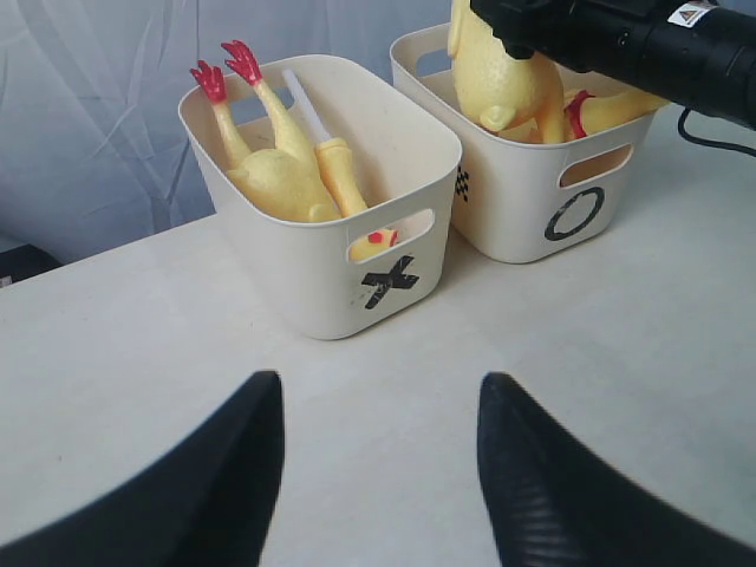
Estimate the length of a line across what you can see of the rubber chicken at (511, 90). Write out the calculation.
True size ≈ 12.3 cm
Edge pixels: (448, 44), (563, 128)
Size in the image = √((563 - 448)² + (128 - 44)²) = 142 px
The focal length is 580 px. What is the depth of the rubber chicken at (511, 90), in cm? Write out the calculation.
Distance from the camera = focal length · true size / size in the image = 580 · 12.3 / 142 = 50.2 cm
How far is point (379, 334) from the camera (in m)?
0.520
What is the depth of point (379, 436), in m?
0.447
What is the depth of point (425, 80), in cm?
66.6
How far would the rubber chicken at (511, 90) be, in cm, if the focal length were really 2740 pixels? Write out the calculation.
Distance from the camera = focal length · true size / size in the image = 2740 · 12.3 / 142 = 237.3 cm
